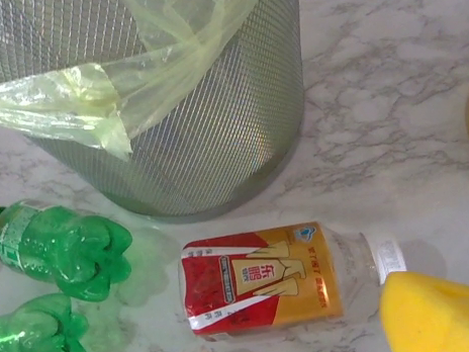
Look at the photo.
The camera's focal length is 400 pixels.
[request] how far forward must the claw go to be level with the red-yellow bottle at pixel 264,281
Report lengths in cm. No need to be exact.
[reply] About 11 centimetres.
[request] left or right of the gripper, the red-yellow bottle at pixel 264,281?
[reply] That's right.
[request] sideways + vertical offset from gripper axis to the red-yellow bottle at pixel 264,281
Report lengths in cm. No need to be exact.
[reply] Shift 5 centimetres to the right and 10 centimetres down.
